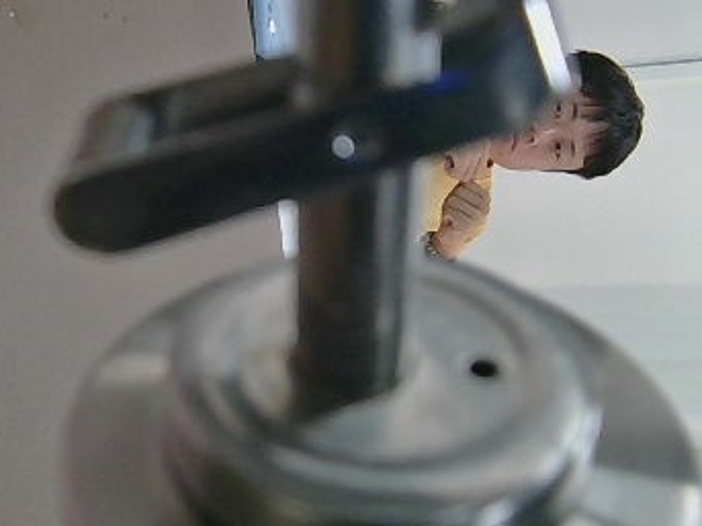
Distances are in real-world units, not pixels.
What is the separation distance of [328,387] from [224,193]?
1.26 inches

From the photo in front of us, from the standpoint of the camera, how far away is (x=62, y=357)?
39.5 cm

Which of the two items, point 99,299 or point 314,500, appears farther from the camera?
point 99,299

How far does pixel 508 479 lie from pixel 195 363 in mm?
45

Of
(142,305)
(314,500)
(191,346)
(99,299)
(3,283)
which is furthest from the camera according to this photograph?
(142,305)

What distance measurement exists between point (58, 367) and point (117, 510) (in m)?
0.286

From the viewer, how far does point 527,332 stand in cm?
14.0

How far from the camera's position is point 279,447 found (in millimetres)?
118

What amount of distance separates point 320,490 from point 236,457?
1.2cm

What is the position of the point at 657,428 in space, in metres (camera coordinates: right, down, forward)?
(0.041, 0.022, 0.133)

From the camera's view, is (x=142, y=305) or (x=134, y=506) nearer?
(x=134, y=506)

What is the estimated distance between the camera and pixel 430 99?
0.361 feet

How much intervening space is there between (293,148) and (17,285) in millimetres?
283

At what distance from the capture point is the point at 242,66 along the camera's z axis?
12.8 centimetres

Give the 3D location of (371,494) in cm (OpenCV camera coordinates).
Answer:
(0.2, 2.7, 11.2)

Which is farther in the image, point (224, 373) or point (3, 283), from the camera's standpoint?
point (3, 283)

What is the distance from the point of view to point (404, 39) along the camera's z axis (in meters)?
0.111

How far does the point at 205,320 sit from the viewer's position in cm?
13.9

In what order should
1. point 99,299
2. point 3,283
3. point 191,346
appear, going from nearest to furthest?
point 191,346 < point 3,283 < point 99,299

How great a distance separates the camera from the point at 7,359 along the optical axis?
1.160ft

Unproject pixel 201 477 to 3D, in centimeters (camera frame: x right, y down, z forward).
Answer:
(-1.9, 2.7, 11.9)

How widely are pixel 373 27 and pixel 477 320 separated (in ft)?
0.165

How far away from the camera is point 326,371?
127mm
